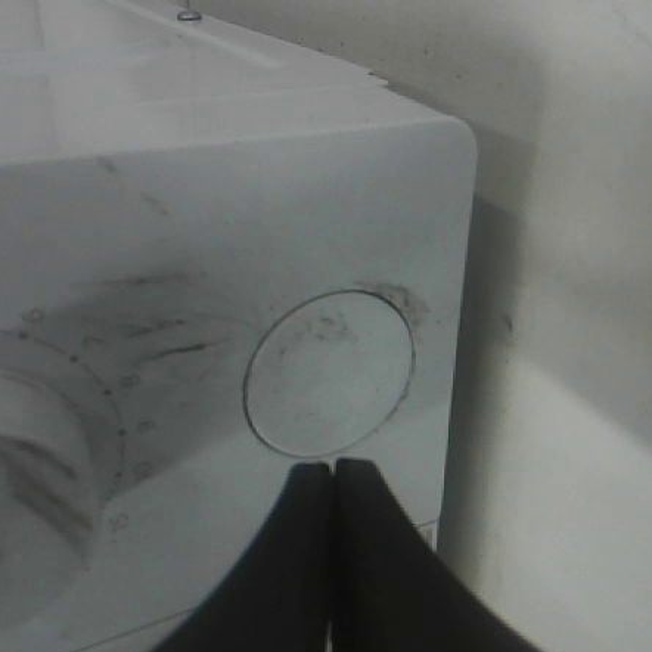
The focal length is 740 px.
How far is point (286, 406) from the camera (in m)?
0.135
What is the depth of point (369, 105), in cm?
13.5
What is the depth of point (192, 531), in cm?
13.8
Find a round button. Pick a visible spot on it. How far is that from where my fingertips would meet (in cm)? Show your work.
Where the fingertips would meet: at (330, 518), depth ≈ 12.0 cm
Round button: at (329, 373), depth ≈ 13.7 cm
Forward = object depth - fingertip depth = 13.7 - 12.0 = 1.7 cm
Right of the fingertips ≈ 0.0 cm
Down from the fingertips ≈ -2.3 cm
Distance = sqrt(forward^2 + right^2 + down^2) = sqrt(1.7^2 + 0.0^2 + (-2.3)^2) = 2.9 cm
